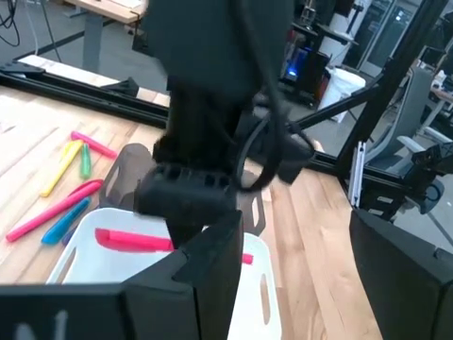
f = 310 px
Moving the white tray at <102, 264> away from the photo's centre by pulling: which side is the puller on, left or right?

Left

Pulling the white tray at <102, 264> to centre it in the picture: is the leading edge its right or left side?

Right

